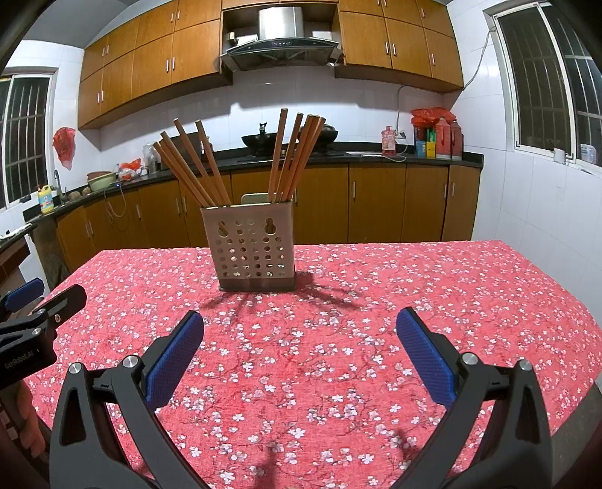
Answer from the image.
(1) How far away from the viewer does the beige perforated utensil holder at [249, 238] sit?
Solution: about 0.323 metres
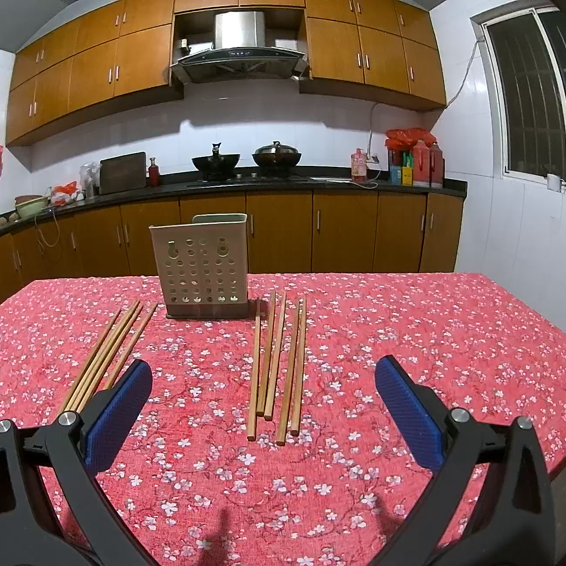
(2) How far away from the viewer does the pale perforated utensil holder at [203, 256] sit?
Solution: about 0.350 metres
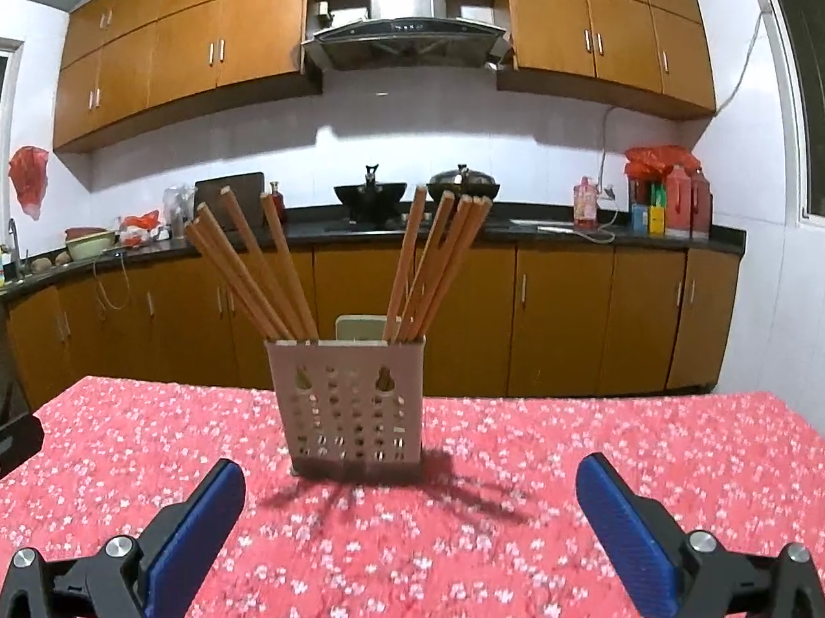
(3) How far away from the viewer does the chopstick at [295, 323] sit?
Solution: about 0.313 metres
